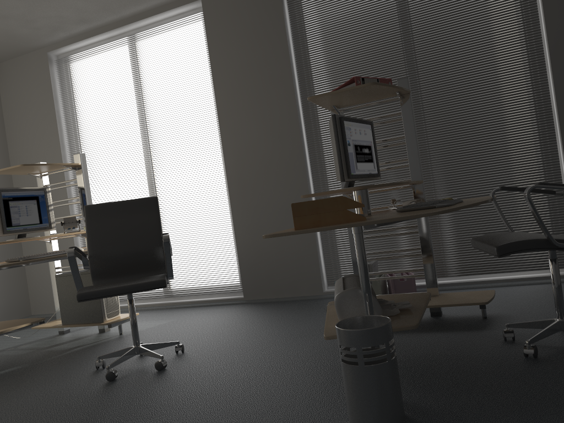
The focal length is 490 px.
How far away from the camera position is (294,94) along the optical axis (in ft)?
14.3

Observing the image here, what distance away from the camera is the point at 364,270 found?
2.04m

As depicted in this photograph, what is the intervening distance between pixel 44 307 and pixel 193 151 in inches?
103

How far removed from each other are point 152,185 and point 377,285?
2656 mm

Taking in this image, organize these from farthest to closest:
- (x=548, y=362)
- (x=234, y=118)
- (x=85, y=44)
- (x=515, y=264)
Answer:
1. (x=85, y=44)
2. (x=234, y=118)
3. (x=515, y=264)
4. (x=548, y=362)

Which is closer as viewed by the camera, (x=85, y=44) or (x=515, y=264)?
(x=515, y=264)

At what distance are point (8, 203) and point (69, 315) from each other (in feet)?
3.35

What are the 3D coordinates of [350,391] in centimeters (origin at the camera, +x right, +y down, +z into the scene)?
(25, 65, 177)

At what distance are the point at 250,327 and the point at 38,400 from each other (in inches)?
57.6

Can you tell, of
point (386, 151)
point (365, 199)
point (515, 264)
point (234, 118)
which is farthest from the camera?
point (234, 118)

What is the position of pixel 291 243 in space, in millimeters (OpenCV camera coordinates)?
(83, 293, 4447)

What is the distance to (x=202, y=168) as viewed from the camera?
16.3ft

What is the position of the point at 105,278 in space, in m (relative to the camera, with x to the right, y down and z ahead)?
(-1.15, 0.44, 3.19)

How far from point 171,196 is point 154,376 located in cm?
264

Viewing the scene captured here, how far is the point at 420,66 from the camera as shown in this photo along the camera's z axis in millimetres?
4005

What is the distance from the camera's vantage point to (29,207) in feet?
13.0

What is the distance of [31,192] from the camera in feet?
13.1

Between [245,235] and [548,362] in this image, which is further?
[245,235]

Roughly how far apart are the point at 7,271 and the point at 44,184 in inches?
67.5

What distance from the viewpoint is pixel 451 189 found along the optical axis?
13.0 feet

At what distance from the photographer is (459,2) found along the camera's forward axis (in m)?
3.87

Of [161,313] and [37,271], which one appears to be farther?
[37,271]

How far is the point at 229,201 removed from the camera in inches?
186
